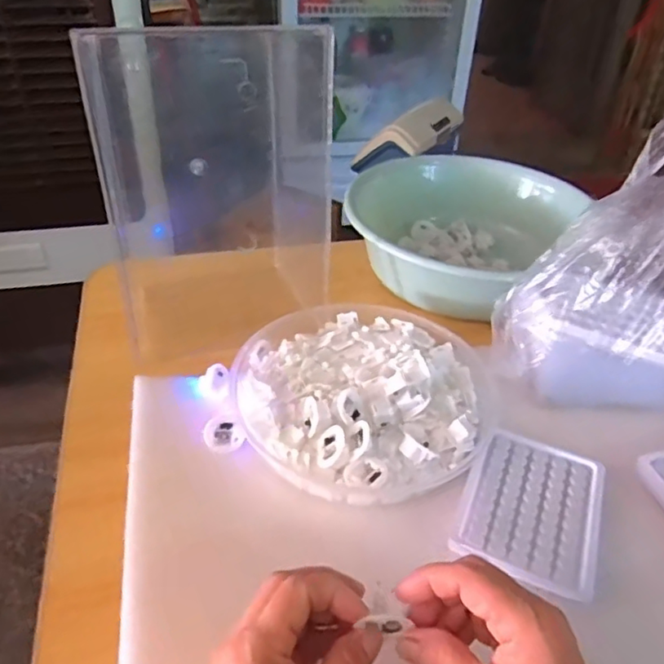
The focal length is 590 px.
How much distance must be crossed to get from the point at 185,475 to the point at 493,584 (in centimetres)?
26.1

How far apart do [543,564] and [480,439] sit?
115 mm

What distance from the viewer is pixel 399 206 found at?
0.786m

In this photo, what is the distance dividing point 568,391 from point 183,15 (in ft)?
4.790

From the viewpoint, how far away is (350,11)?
1774mm

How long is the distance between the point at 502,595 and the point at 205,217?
1.606 metres

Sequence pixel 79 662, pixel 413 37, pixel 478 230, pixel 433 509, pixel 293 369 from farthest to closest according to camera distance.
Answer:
pixel 413 37 → pixel 478 230 → pixel 293 369 → pixel 433 509 → pixel 79 662

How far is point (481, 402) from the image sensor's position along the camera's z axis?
518 millimetres

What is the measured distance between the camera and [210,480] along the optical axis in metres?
0.471

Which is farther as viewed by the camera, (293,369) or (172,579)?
(293,369)

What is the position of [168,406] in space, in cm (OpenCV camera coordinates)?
(-14.2, 6.5, 51.3)

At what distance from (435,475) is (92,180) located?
1.116 meters

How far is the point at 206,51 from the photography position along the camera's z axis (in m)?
1.594

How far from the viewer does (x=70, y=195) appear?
4.264 feet

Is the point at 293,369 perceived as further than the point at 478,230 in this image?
No

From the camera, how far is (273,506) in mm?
466

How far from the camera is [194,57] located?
1616mm

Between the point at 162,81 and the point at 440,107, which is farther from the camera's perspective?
the point at 162,81

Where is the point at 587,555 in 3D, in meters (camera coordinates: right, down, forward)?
(0.178, 0.156, 0.412)

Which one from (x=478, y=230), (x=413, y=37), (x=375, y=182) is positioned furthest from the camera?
(x=413, y=37)

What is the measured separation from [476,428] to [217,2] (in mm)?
2135

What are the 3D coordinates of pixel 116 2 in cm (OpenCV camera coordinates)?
(-38.7, -59.1, 106.3)

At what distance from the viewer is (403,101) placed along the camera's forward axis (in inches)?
80.48
